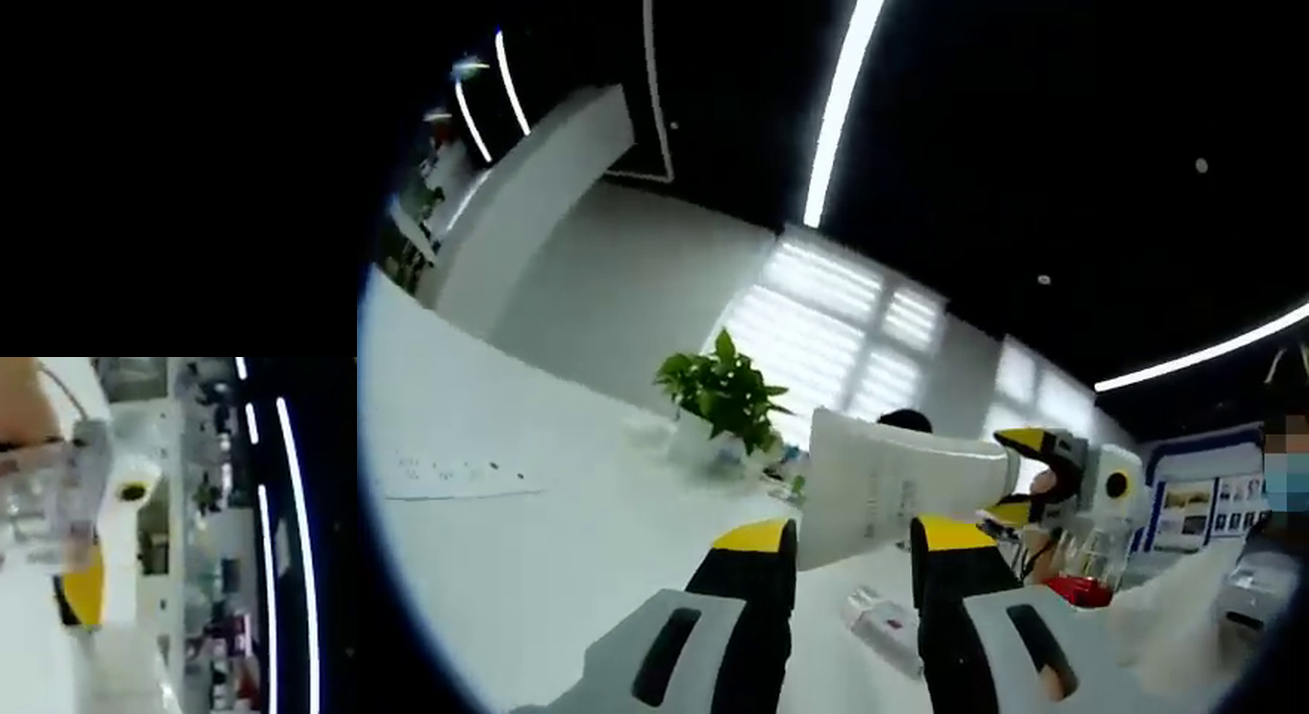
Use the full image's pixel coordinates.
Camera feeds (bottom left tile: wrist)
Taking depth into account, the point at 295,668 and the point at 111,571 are 4.88 meters apart.
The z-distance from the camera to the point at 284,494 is 5.48 meters.
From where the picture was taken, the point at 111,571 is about 0.83 meters away.
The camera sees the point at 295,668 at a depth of 4.97 meters.
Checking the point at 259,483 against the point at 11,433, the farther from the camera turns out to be the point at 259,483.
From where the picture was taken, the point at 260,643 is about 5.29 meters away.
